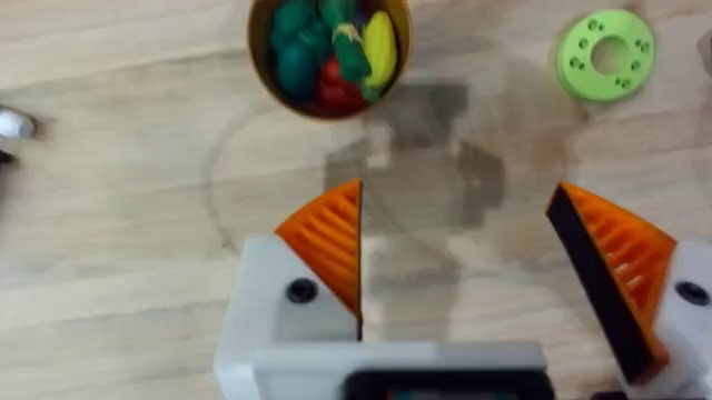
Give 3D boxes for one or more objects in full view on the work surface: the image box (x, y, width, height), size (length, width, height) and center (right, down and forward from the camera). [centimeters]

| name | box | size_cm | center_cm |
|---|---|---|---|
| green ring | [556, 10, 99, 92] | [9.7, 8.7, 3.0] | [26.0, -15.0, 43.5] |

